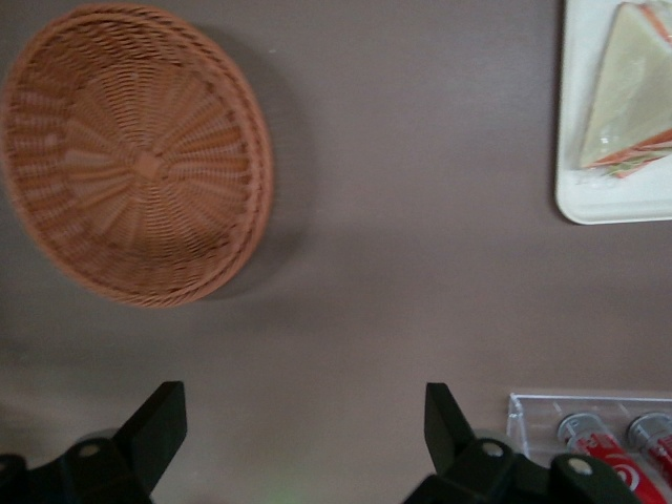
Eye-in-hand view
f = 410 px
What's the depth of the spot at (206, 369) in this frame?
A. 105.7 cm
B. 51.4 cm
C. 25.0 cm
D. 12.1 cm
B
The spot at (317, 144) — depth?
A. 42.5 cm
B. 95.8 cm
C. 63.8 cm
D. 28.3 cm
A
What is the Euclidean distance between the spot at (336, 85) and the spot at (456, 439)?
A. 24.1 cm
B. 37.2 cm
B
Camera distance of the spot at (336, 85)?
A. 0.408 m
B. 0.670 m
A
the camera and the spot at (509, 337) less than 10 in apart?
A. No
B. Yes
A
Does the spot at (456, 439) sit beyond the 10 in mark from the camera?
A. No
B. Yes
A
